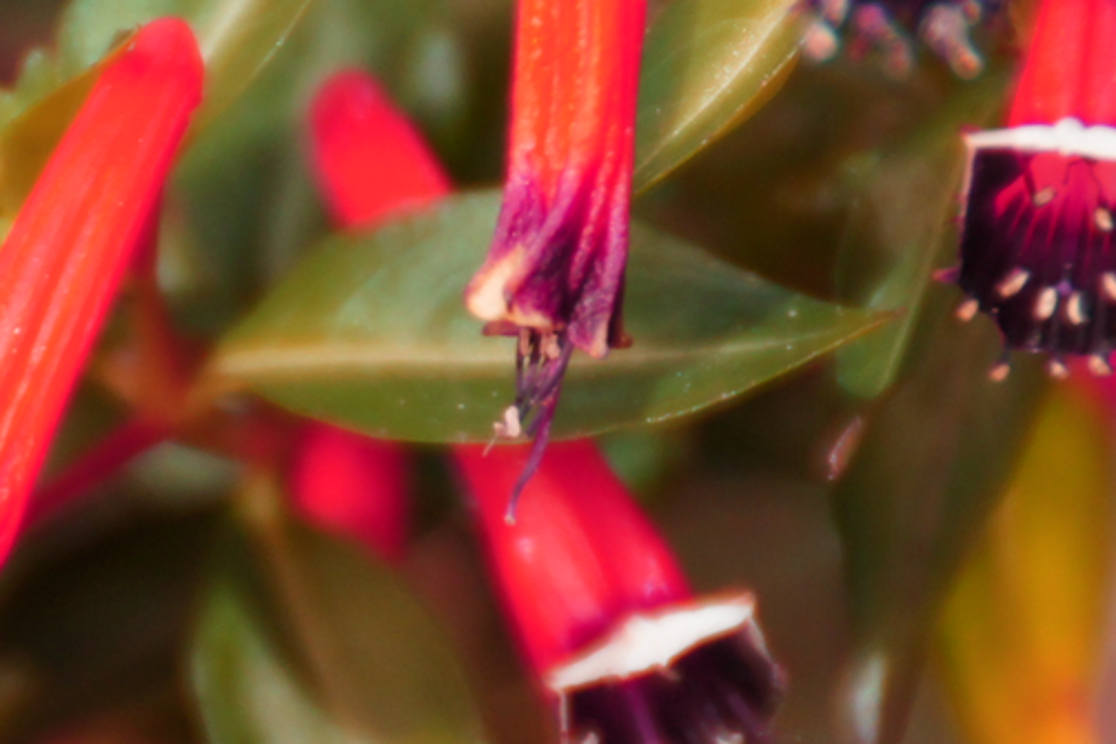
The distance between the lens and the green leaf at pixel <460, 378> is ten centimetres.
Between the surface at <14, 714> and the surface at <708, 316>, the lens is nearest to the surface at <708, 316>.
Relative to the camera, the surface at <995, 411> sits at a depth of eleven centimetres.
